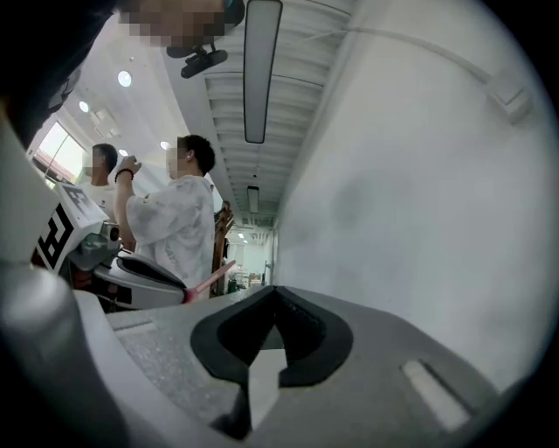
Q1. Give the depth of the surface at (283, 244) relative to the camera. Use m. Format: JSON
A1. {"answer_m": 2.244}

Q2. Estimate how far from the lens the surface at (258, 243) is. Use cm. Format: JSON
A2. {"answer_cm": 417.3}

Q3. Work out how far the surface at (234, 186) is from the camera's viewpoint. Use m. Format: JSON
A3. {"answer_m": 2.682}

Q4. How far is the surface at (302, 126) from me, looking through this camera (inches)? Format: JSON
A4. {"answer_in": 51.5}

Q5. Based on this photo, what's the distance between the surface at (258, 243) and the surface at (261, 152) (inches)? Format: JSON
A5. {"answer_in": 117.7}

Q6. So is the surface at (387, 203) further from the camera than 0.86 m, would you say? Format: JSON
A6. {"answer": false}

